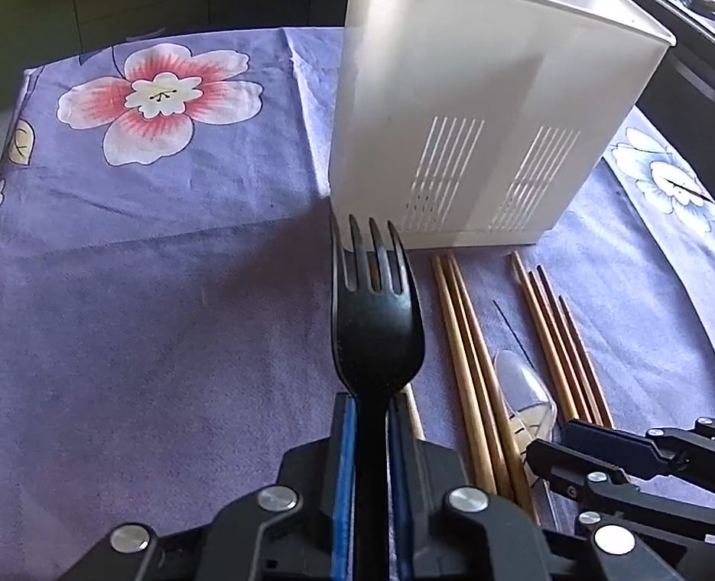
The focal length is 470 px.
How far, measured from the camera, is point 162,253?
0.24m

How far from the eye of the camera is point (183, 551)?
0.07 metres

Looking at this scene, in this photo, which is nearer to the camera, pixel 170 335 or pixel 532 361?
pixel 170 335

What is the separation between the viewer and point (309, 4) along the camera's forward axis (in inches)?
61.18

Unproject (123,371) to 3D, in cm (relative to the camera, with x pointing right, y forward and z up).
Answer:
(-11.0, 20.0, -3.8)

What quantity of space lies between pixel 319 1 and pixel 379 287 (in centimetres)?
173.9

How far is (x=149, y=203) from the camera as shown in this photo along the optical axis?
0.847 feet

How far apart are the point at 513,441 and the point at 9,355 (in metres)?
0.26

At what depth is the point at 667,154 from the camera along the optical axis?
0.39 meters

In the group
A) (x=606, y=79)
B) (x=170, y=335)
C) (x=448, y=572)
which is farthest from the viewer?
(x=170, y=335)

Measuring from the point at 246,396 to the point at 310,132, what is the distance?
0.19 meters

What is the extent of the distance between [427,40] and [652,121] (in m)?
0.75

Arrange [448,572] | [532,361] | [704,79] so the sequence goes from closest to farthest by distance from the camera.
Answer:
[448,572] < [532,361] < [704,79]

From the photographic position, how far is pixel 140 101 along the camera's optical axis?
31.4cm

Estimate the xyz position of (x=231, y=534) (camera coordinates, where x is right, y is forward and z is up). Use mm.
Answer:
(-21, 69, -40)

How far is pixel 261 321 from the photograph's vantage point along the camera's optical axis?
226 millimetres

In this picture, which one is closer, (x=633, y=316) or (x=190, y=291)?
(x=190, y=291)

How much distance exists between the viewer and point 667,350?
9.93 inches

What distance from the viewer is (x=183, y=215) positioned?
10.08 inches

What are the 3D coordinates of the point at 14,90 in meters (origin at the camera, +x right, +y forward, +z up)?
(-1.194, 1.199, 0.693)

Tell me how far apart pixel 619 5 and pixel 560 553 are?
0.24 m

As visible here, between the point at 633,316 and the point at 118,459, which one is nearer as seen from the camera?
the point at 118,459

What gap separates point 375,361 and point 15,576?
0.615 feet
